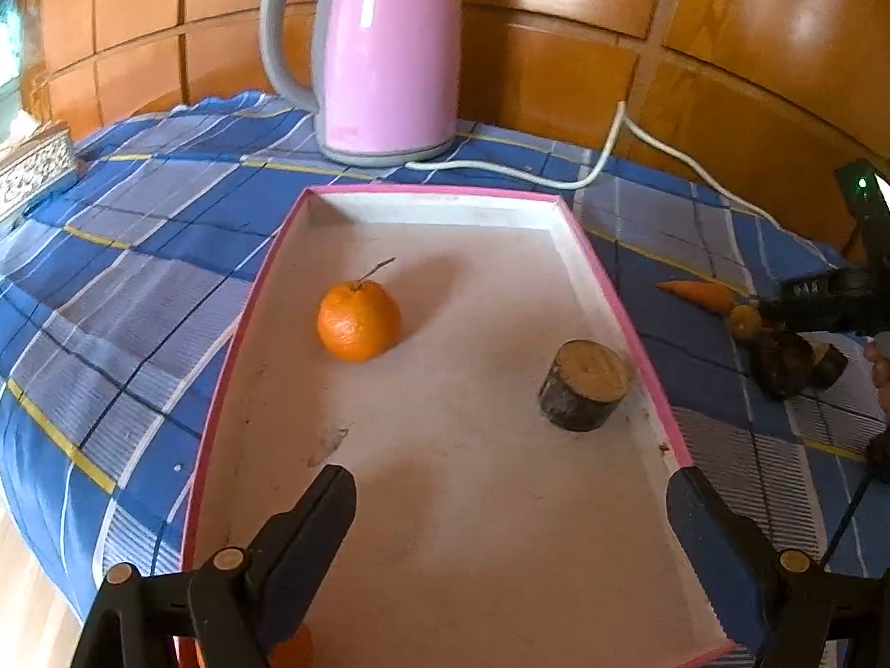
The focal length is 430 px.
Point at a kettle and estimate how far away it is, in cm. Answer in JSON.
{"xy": [381, 43], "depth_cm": 28.2}
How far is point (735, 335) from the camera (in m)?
0.281
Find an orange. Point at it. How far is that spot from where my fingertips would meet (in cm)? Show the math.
Where the fingertips would meet: at (509, 460), depth ≈ 13.1 cm
Orange: at (358, 319), depth ≈ 18.2 cm
Forward = object depth - fingertip depth = 18.2 - 13.1 = 5.1 cm
Right of the fingertips ≈ -6.7 cm
Down from the fingertips ≈ -4.7 cm
Distance = √(forward² + right² + down²) = √(5.1² + (-6.7)² + (-4.7)²) = 9.6 cm
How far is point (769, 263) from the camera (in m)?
0.384
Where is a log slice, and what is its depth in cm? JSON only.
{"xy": [585, 385], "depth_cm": 17.9}
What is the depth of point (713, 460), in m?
0.201
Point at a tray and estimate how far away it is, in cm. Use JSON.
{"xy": [437, 211], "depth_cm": 29.1}
